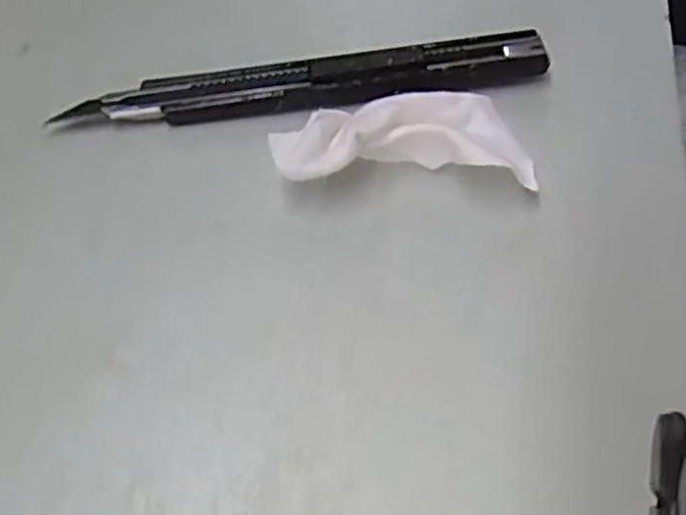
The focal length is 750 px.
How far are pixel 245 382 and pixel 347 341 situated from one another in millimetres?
27

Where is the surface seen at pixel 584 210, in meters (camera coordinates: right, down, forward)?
(0.068, -0.013, 0.206)

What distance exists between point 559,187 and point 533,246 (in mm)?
24

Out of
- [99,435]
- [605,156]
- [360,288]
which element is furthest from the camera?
[605,156]

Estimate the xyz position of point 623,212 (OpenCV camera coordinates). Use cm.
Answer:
(7.9, -1.2, 20.6)

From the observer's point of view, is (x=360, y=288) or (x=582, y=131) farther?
(x=582, y=131)

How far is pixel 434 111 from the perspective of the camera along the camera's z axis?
21.0cm

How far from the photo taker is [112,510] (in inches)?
6.39

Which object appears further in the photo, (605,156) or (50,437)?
(605,156)

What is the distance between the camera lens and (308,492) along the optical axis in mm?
163

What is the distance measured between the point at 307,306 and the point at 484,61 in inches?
3.73

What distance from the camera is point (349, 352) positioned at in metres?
0.18

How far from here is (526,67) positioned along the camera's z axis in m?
0.23

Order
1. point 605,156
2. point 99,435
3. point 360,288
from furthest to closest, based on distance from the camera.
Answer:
point 605,156
point 360,288
point 99,435

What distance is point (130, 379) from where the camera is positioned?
181mm

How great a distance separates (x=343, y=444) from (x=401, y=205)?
7.1cm

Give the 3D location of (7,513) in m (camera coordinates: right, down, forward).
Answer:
(-0.072, 0.055, 0.163)

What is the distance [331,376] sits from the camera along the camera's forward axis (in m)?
0.18

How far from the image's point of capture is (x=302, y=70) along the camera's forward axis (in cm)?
22.7

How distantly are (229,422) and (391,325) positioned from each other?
46mm

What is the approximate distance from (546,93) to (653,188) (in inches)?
1.74

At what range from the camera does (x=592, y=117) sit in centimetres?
22.5

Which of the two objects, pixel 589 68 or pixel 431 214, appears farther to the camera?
pixel 589 68
